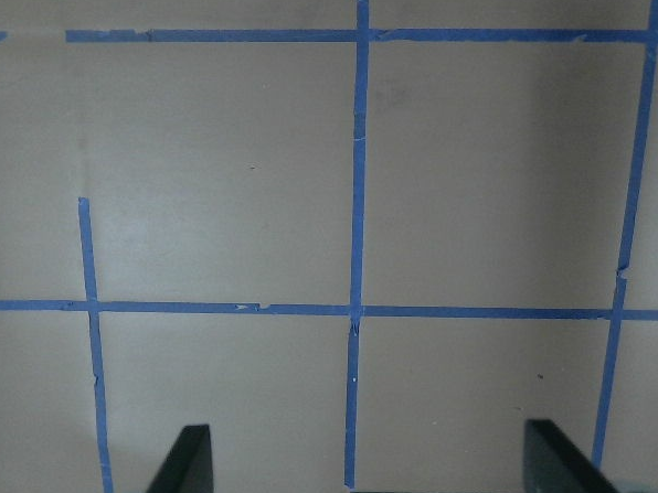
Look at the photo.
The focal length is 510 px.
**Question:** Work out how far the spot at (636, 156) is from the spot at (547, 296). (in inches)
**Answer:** Just about 5.6 in.

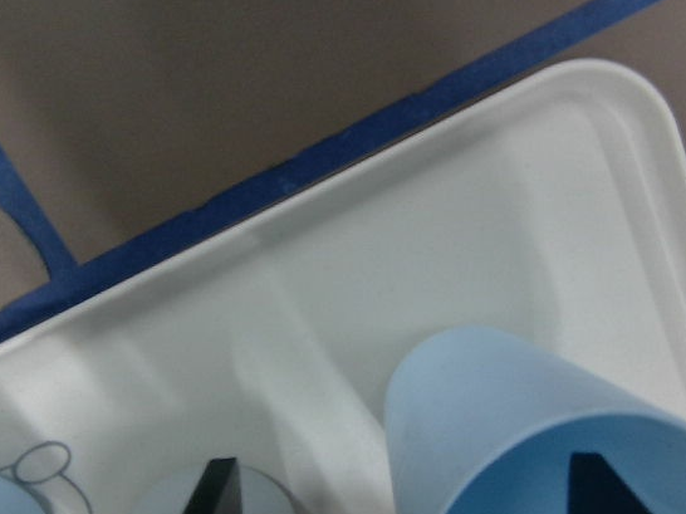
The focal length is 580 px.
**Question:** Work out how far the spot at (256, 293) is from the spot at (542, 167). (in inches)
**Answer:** Just about 4.0 in.

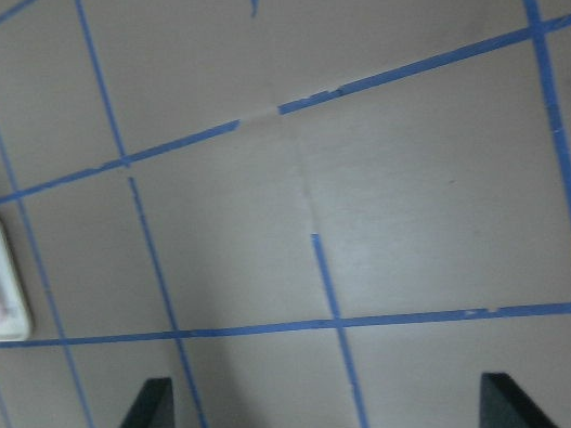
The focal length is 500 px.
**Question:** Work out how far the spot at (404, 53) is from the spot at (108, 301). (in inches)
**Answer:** Just about 20.8 in.

